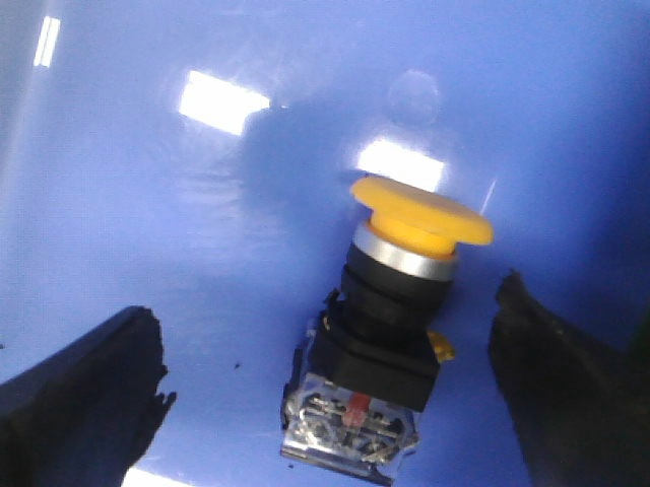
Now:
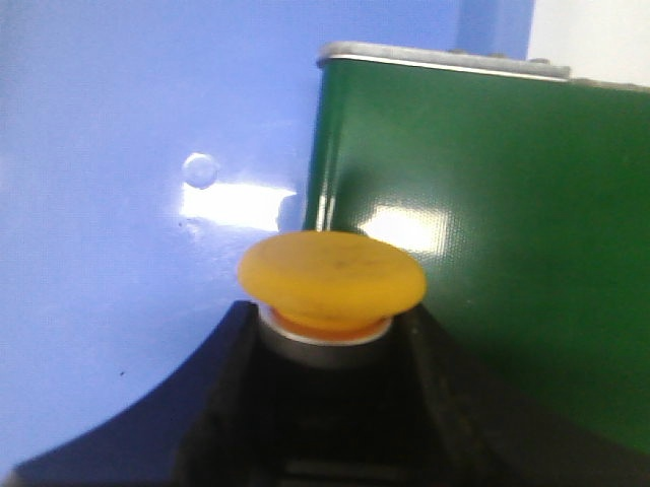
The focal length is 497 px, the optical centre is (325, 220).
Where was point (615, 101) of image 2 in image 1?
out of view
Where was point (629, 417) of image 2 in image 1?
out of view
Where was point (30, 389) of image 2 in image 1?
hidden
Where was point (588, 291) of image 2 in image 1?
out of view
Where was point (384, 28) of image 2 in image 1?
out of view
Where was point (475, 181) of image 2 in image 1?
out of view
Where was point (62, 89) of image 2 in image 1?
out of view
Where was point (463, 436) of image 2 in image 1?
on the gripper
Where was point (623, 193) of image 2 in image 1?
out of view
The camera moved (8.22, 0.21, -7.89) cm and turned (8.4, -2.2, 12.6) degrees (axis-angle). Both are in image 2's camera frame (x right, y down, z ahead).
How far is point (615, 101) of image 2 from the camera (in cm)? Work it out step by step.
Match in image 1: out of view, so can't triangulate
Estimated depth ≈ 16.3 cm
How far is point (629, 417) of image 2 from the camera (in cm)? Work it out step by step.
Match in image 1: out of view, so can't triangulate
Estimated depth ≈ 16.5 cm
